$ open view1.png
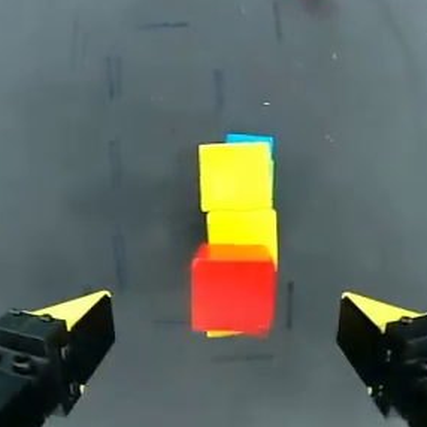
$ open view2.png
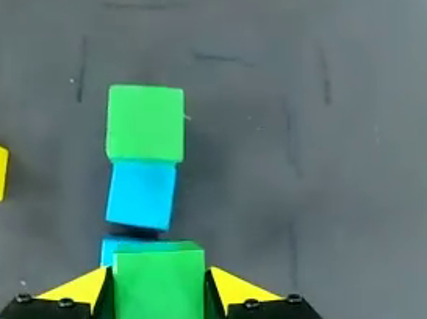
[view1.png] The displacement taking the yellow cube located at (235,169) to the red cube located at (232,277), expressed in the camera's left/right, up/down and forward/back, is 2 mm to the left, 39 mm down and 29 mm back.
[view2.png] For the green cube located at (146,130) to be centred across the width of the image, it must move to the right.
